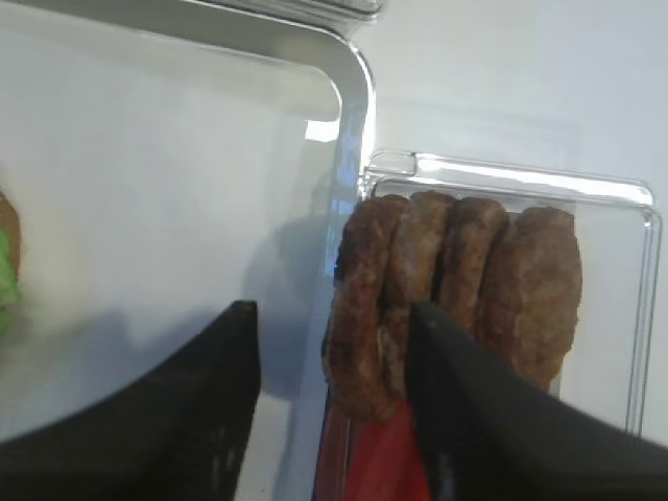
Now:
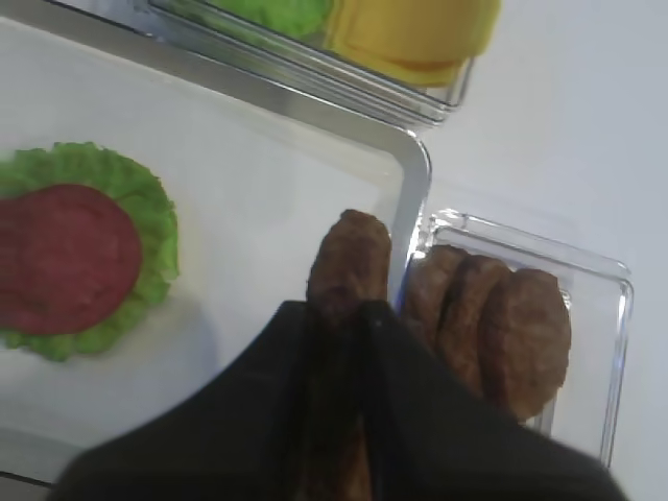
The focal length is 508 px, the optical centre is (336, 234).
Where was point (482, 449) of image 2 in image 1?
on the gripper
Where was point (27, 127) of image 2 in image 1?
out of view
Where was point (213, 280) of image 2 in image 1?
[85, 286]
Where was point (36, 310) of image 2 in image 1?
out of view
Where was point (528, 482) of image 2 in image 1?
on the gripper
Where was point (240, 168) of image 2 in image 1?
[95, 121]
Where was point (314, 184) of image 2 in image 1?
[209, 128]
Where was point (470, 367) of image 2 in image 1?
hidden
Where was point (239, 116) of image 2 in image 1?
[79, 41]
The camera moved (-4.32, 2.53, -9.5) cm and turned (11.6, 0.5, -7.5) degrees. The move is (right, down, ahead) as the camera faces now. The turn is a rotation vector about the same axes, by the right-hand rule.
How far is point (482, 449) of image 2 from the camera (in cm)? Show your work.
Match in image 1: it moves with the camera, so can't triangulate
Depth by eye ≈ 5.9 cm
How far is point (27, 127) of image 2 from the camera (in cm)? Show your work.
Match in image 1: out of view, so can't triangulate
Depth by eye ≈ 30.8 cm
